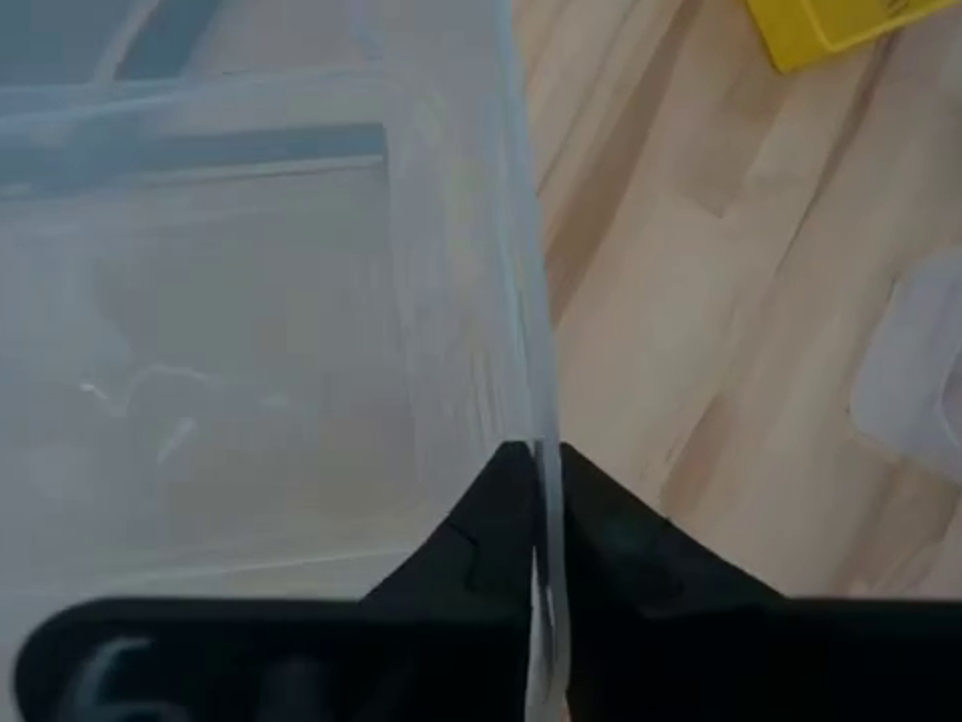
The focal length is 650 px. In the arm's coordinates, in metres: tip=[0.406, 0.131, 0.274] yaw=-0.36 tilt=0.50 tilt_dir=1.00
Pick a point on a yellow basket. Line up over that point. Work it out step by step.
Yellow basket: at (810, 29)
Going straight down, the gripper lands at: (450, 466)
Error right in the image ≈ 0.209 m
Error up in the image ≈ 0.255 m
Image right, in the arm's axes = (cos(yaw), sin(yaw)) = (cos(-0.36), sin(-0.36)) = (0.936, -0.352)
Image up, in the arm's axes = (-sin(yaw), cos(yaw)) = (0.352, 0.936)
Move = error right × image right + error up × image up = 0.209 × (0.936, -0.352) + 0.255 × (0.352, 0.936) = (0.285, 0.165) m
Target = tip + move = (0.406, 0.131) + (0.285, 0.165) = (0.691, 0.296) m
Distance to move = √(0.285² + 0.165²) = 0.329 m
Lined up to begin with (within 0.02 m)? 0.329 ≥ 0.02, so no
